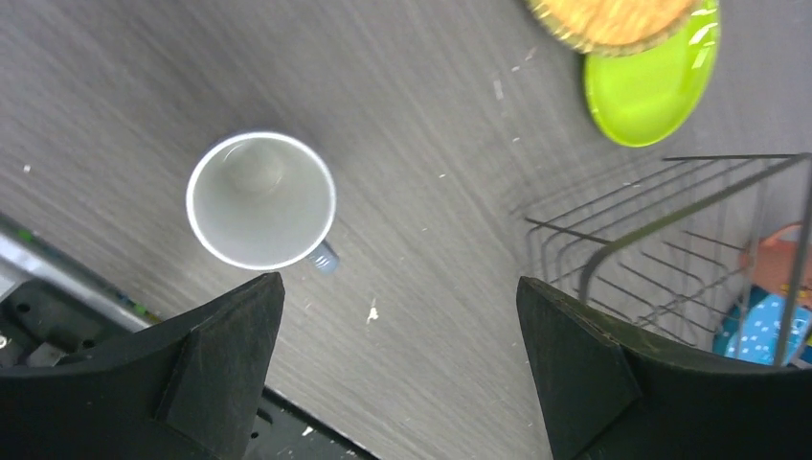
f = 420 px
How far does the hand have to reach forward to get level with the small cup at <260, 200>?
Around 10.8 cm forward.

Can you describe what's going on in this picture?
A pale cup sits on a dark, wood-grained surface, with two black gripper fingers reaching in from the bottom of the view. A wire basket stands on the right, and a bright green plate is near the top with something golden-brown beside it. Some black equipment with a metallic edge is visible at the lower left.

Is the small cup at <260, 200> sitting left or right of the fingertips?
I'm going with left.

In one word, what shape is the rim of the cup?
Round

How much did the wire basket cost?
I can't tell its price from the photo.

